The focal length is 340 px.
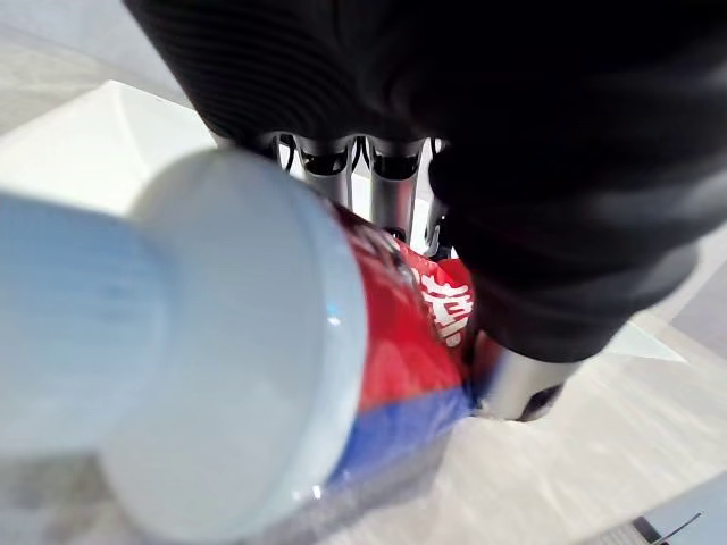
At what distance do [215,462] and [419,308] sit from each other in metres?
0.05

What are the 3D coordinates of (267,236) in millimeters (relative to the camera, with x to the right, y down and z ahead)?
(-18, -8, 60)

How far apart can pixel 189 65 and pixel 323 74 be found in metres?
0.03

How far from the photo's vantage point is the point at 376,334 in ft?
0.20

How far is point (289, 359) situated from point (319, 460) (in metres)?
0.02

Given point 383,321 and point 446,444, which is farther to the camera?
point 446,444

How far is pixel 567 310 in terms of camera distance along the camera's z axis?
0.197 ft

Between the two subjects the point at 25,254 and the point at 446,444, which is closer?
the point at 25,254

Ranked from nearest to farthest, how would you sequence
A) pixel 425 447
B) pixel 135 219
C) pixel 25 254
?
pixel 25 254, pixel 135 219, pixel 425 447

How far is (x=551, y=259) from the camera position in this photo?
0.05m

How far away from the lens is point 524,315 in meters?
0.06

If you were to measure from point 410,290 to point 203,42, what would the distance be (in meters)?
0.06

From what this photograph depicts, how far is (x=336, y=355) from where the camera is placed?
0.05m

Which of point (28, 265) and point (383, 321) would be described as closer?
point (28, 265)

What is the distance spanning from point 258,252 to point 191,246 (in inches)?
0.44

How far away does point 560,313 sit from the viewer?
61mm

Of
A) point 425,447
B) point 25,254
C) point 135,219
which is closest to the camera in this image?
point 25,254

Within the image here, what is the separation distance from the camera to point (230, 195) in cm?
6.5

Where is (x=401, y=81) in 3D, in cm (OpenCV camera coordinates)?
(0.5, -3.1, 5.2)

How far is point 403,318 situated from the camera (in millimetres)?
66

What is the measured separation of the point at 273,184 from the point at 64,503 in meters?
0.09

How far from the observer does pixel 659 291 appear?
0.195ft

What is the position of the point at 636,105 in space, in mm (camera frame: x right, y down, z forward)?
(32, -22, 41)
